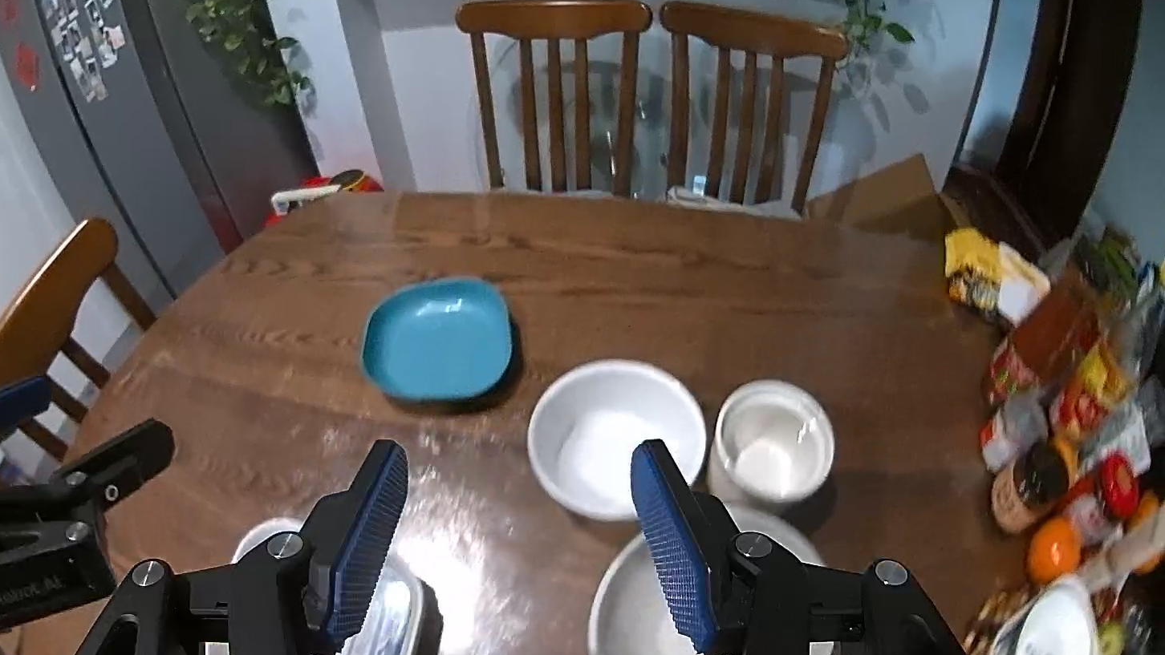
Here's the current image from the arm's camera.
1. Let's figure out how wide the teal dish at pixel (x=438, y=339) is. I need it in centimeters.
My estimate is 13.3 centimeters.
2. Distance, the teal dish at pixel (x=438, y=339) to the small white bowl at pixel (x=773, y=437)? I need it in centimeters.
roughly 28.8 centimeters
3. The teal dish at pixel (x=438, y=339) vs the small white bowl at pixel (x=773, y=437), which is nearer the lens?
The small white bowl is nearer the lens.
